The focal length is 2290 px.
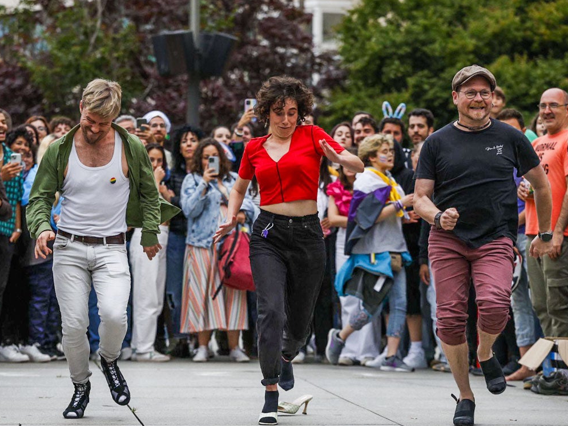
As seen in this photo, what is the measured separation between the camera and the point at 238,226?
2236cm

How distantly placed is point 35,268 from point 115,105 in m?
8.45

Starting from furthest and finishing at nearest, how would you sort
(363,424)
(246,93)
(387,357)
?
(246,93)
(387,357)
(363,424)

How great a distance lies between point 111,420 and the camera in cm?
1424

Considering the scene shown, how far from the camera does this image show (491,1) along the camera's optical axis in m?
64.1

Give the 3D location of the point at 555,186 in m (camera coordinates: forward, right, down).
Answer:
(18.56, 2.19, -0.21)

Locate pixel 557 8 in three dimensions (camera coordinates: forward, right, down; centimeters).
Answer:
(5962, 710, -530)

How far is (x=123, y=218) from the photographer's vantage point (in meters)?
14.6

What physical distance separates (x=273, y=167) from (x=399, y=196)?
7443mm

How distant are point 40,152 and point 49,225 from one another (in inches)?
345

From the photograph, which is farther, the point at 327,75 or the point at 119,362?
the point at 327,75

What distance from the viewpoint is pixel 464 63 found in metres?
60.6

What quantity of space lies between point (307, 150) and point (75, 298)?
1.72 meters

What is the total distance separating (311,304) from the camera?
14.5 m

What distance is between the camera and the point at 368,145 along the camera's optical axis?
845 inches

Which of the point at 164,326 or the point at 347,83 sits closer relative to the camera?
the point at 164,326

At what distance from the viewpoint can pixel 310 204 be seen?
1440 centimetres

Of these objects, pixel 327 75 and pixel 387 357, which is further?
pixel 327 75

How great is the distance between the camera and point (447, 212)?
45.5ft

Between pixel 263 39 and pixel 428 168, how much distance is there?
42004mm

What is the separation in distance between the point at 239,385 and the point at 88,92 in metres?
4.90

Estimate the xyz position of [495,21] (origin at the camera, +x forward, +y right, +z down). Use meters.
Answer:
(60.78, 5.61, -5.06)

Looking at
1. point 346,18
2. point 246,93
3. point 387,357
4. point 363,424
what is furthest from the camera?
point 346,18
